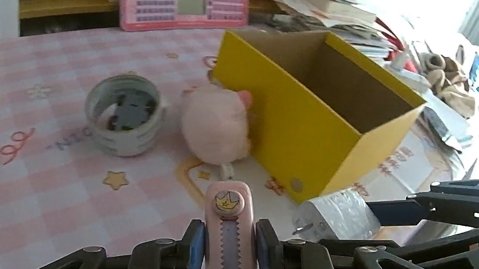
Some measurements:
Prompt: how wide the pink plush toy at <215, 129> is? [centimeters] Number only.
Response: 7.0

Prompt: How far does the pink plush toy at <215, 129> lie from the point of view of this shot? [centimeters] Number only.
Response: 33.8

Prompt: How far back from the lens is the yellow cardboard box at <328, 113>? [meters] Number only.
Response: 0.316

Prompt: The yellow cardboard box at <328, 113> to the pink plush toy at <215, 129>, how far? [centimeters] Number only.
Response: 11.5

